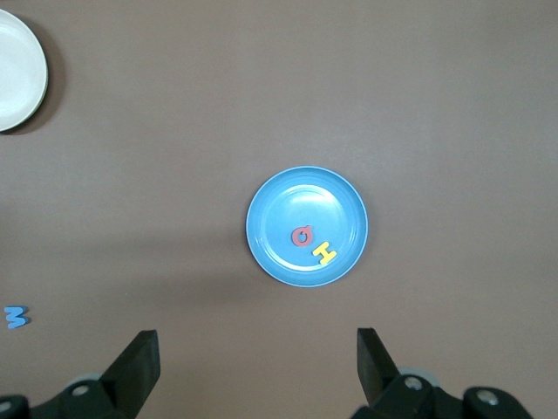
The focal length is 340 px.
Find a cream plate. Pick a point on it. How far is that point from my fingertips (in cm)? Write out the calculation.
Where the fingertips would meet: at (258, 333), depth ≈ 16.4 cm
Cream plate: at (17, 78), depth ≈ 55.3 cm
Ahead = object depth - fingertip depth = 55.3 - 16.4 = 38.9 cm
Right of the fingertips ≈ -42.4 cm
Down from the fingertips ≈ -27.8 cm
Distance = √(ahead² + right² + down²) = √(38.9² + (-42.4)² + (-27.8)²) = 63.9 cm
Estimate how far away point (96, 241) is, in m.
0.575
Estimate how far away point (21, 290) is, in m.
0.581
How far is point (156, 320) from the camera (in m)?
0.583
